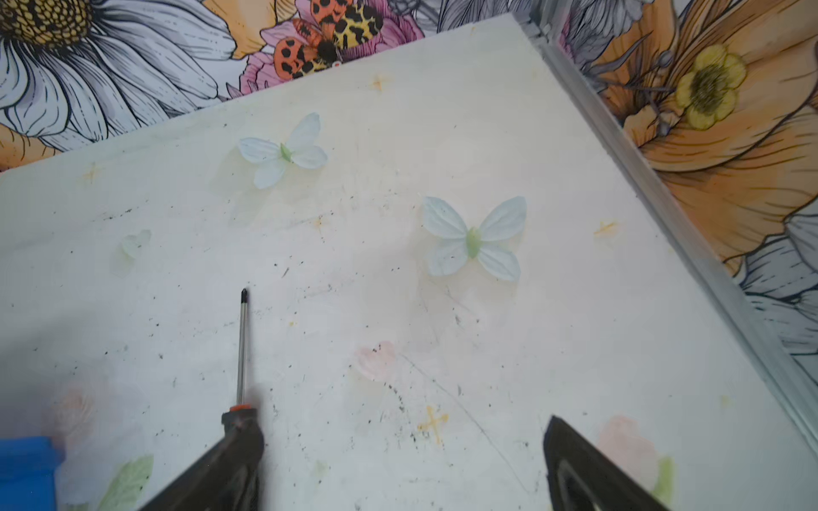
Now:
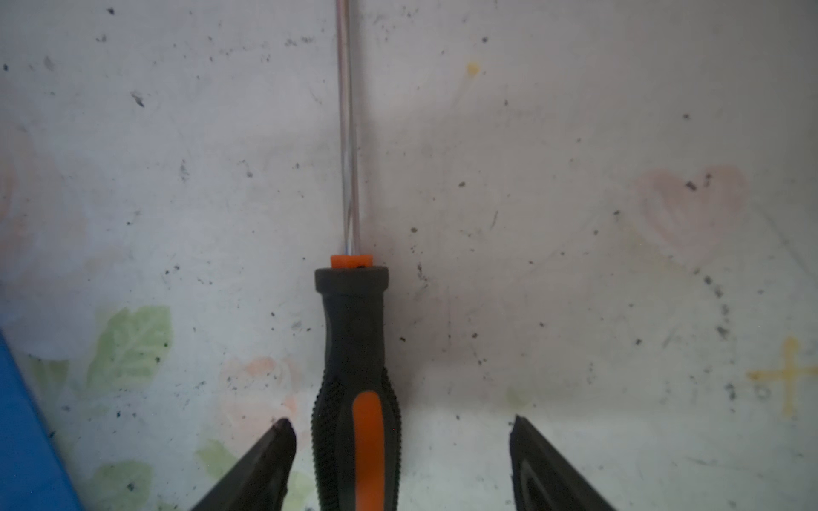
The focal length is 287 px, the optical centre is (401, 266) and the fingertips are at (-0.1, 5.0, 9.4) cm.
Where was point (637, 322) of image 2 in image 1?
[367, 412]
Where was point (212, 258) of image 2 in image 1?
[180, 422]
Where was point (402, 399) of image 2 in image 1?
[266, 472]
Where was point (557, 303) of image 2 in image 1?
[333, 410]
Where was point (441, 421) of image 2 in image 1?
[286, 487]
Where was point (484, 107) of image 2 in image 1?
[296, 335]
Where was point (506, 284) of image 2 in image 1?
[311, 406]
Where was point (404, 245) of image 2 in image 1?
[267, 397]
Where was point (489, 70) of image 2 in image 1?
[297, 322]
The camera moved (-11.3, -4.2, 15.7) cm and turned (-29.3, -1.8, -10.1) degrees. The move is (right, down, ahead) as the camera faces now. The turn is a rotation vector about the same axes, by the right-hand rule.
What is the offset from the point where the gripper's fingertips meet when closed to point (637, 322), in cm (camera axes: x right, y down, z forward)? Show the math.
Match in image 1: (367, 412)
Lens distortion: small
Without the rotation = (367, 412) rotated by (29.3, 1.8, 10.1) degrees = (369, 248)
Disparity in x = 369 - 637 = -268 px
Pixels from centre = 369 - 401 = -32 px
Depth = (focal length * move right - pixels from centre * move ahead) / disparity = (287 * (-11.3) - (-32) * 15.7) / (-268) = (-3243.1 - (-502.4)) / (-268) = -2740.7 / (-268) = 10.2 cm
Right of the camera = (x - centre x) * depth / focal length = (637 - 401) * 10.2 / 287 = 8.4 cm
Down from the camera = (y - centre y) * depth / focal length = (322 - 266) * 10.2 / 287 = 2.0 cm
Offset = (right, down, depth) - fingertips = (8.4, 2.0, 10.2) - (-0.1, 5.0, 9.4) = (8.5, -3.0, 0.8) cm
Between the fingers? no
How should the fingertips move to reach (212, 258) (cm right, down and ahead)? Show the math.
Match in image 1: (180, 422)
Lens distortion: small, but non-square pixels can throw off triangulation
Estimated depth ≈ 11.4 cm
Right of the camera = (x - centre x) * depth / focal length = (212 - 401) * 11.4 / 287 = -7.5 cm
Down from the camera = (y - centre y) * depth / focal length = (258 - 266) * 11.4 / 287 = -0.3 cm
Offset = (right, down, depth) - fingertips = (-7.5, -0.3, 11.4) - (-0.1, 5.0, 9.4) = (-7.4, -5.3, 2.0) cm
Between the fingers? no
